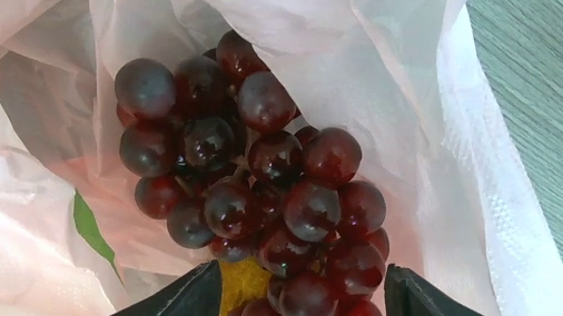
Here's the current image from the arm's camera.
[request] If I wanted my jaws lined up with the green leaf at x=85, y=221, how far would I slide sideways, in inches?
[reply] 2.6 in left
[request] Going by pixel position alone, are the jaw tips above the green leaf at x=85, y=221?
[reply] no
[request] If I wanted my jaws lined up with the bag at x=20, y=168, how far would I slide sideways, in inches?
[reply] 2.8 in left
